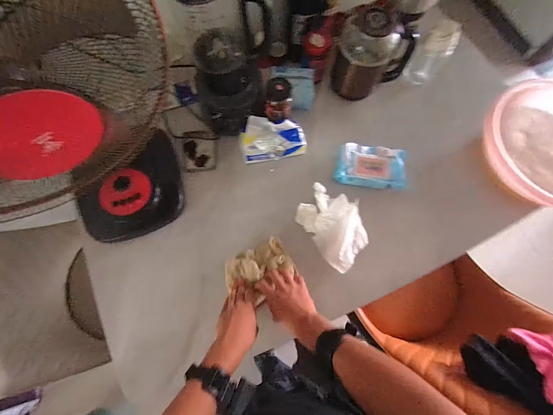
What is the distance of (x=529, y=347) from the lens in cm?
56.4

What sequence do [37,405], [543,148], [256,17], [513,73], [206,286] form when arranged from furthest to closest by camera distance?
[513,73], [37,405], [543,148], [206,286], [256,17]

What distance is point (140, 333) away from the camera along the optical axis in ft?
1.899

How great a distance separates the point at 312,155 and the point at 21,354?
885 millimetres

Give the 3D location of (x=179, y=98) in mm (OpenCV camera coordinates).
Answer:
(-278, -314, 752)

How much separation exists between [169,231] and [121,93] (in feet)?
1.052

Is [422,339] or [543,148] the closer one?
[543,148]

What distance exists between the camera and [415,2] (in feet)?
2.083

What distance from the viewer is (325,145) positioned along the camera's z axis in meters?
0.766

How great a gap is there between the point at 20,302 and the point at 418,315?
1.238 m

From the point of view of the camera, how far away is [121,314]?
0.591 meters

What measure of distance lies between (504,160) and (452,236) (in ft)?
0.697

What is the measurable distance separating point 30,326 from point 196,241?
561 millimetres

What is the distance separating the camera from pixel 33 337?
0.688 metres

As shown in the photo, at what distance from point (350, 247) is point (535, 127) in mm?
607

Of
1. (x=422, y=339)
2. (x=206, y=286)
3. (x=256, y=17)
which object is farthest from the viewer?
(x=422, y=339)

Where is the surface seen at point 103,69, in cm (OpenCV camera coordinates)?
(-28.0, -22.3, 42.1)

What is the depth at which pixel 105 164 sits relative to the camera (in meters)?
0.503

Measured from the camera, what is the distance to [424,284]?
0.954m

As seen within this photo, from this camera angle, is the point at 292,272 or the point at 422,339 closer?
the point at 292,272

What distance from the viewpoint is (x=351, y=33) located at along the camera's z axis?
63.6cm

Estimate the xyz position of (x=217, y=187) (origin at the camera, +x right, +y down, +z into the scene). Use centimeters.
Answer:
(-15.4, -5.2, 67.7)
